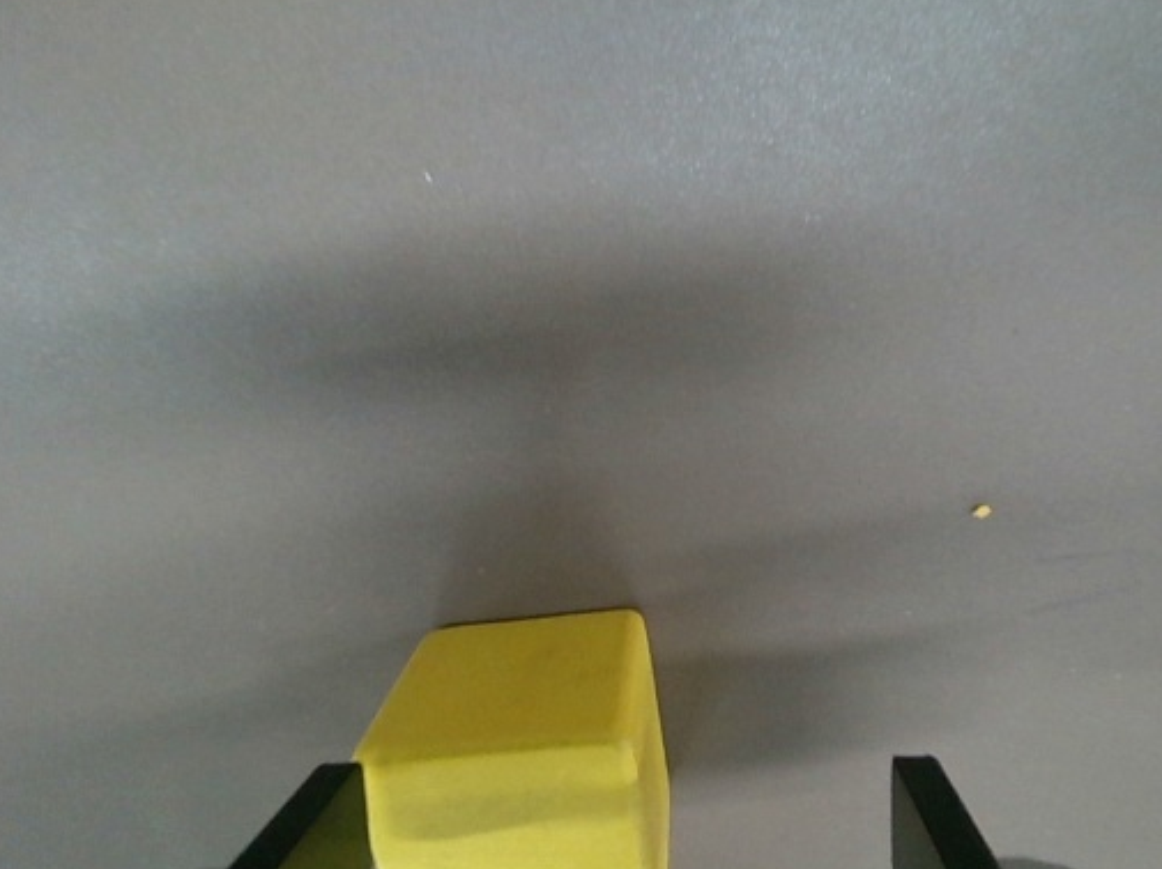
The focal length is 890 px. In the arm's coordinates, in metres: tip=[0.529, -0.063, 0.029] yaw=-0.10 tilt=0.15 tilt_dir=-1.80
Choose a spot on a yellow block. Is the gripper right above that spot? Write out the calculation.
Yellow block: pixel (534, 794)
Where the gripper would land: (630, 775)
Gap right in the image ~ -0.016 m
Gap up in the image ~ 0.004 m
Image right, in the arm's axes = (cos(yaw), sin(yaw)) = (cos(-0.10), sin(-0.10)) = (0.995, -0.100)
Image up, in the arm's axes = (-sin(yaw), cos(yaw)) = (0.100, 0.995)
Move = gap right * image right + gap up * image up = -0.016 * (0.995, -0.100) + 0.004 * (0.100, 0.995) = (-0.016, 0.006) m
Goal = tip + move = (0.529, -0.063) + (-0.016, 0.006) = (0.513, -0.057) m
Distance to move = sqrt((-0.016)**2 + 0.006**2) = 0.017 m
Lined up (within 0.02 m)? 0.017 < 0.02, so yes
